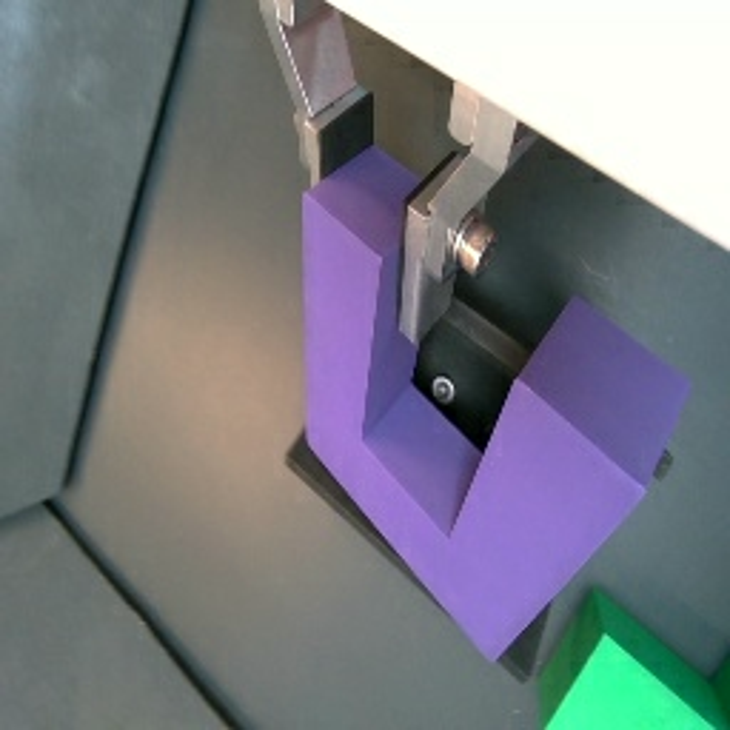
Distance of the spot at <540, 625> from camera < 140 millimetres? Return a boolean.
False

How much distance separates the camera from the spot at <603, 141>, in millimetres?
64 millimetres.

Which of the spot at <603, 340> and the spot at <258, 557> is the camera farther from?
The spot at <258, 557>.

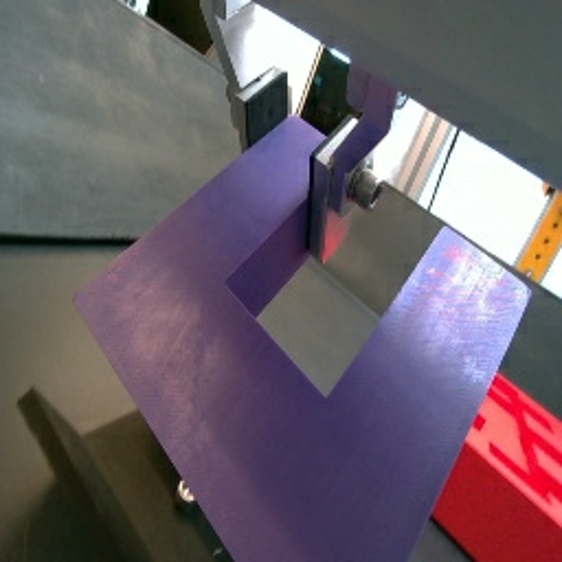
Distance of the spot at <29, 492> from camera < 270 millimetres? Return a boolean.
True

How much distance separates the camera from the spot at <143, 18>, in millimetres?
397 millimetres.

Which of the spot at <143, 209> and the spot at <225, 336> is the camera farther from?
The spot at <143, 209>.

